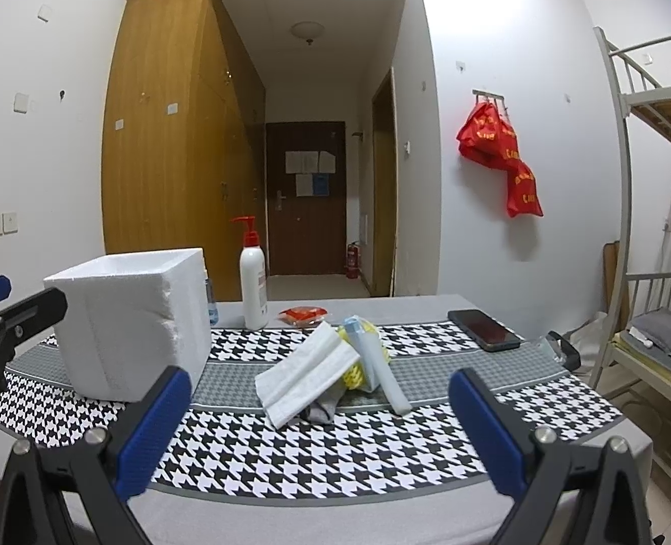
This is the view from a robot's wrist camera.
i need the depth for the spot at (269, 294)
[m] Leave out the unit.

3.331

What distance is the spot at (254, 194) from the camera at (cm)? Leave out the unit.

321.3

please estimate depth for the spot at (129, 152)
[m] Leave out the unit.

1.343

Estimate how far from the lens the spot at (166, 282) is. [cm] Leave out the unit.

27.8

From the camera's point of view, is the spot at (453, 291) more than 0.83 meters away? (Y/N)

Y

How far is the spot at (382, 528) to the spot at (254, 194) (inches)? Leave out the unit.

131.7

